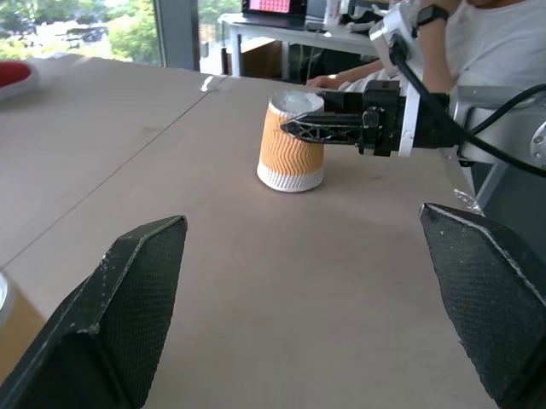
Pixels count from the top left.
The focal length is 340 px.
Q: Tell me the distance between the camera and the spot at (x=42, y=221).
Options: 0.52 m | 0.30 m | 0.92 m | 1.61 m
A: 0.30 m
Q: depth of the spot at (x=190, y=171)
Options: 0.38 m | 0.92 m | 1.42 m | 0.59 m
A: 0.38 m
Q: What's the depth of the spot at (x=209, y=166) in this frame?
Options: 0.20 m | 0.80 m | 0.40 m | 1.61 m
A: 0.40 m
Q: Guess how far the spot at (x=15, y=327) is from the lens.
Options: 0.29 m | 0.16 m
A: 0.16 m
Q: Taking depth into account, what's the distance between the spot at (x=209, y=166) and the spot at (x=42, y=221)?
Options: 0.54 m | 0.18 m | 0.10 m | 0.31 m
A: 0.18 m
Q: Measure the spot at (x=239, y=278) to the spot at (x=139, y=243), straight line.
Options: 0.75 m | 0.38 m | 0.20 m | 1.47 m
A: 0.20 m
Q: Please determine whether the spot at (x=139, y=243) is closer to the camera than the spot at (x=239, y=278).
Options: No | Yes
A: Yes
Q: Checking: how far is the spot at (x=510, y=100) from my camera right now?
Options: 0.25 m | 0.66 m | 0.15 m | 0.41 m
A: 0.25 m
